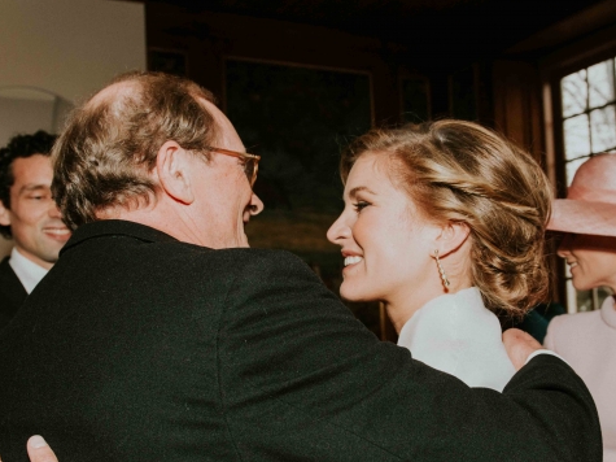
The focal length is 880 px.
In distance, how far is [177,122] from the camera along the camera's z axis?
56.8 inches

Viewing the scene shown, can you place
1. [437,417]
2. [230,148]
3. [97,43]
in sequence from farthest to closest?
[97,43] > [230,148] > [437,417]

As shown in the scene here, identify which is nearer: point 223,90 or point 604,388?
point 604,388

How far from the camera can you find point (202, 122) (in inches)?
57.8

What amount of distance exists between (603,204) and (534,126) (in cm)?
738

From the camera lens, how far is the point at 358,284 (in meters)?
1.72

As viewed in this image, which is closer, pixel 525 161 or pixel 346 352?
pixel 346 352

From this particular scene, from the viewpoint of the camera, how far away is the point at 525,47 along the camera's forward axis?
932 cm

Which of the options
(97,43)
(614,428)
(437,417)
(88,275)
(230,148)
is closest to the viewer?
(437,417)

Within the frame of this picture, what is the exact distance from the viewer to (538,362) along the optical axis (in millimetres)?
1306

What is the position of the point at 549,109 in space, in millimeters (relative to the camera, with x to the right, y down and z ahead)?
(2584, -1294, 9404)

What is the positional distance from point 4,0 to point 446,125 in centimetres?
678

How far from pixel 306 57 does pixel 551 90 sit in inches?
106

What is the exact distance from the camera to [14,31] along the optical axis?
7.67 m

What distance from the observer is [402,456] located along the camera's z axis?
1042 mm

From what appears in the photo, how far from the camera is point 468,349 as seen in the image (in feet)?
4.94

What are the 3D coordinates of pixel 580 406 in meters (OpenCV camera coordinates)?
(0.39, 0.25, 1.22)

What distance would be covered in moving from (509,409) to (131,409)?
0.49 metres

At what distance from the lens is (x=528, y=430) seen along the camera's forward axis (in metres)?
1.10

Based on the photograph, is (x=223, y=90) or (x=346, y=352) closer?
(x=346, y=352)

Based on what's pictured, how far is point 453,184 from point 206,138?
18.9 inches

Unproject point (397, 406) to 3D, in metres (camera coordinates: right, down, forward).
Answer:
(0.11, 0.21, 1.06)

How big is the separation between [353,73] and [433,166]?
864cm
